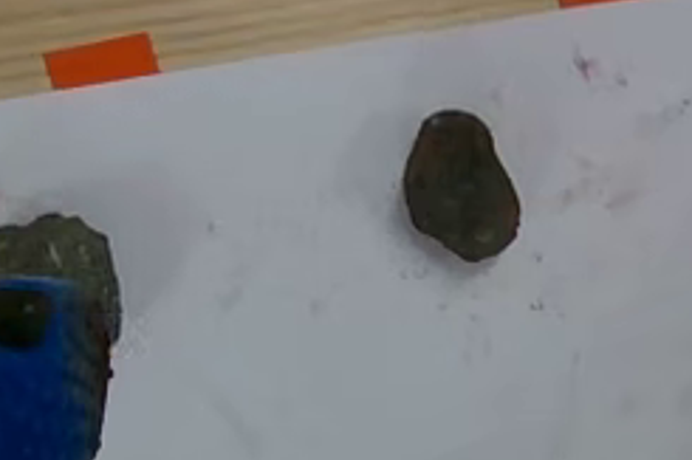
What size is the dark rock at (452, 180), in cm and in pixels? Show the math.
True span: about 2.9 cm
Edges: (427, 120), (485, 258)
Span in pixels = sqrt((485 - 427)^2 + (258 - 120)^2) = 150 px
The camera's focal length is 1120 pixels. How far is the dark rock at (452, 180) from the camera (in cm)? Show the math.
Distance = focal length * true span / span in pixels = 1120 * 2.9 / 150 = 21.7 cm
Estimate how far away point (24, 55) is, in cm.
20.8
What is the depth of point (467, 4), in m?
0.224
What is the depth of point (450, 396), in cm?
22.9
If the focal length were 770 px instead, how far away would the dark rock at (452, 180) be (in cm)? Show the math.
Distance = focal length * true span / span in pixels = 770 * 2.9 / 150 = 14.9 cm
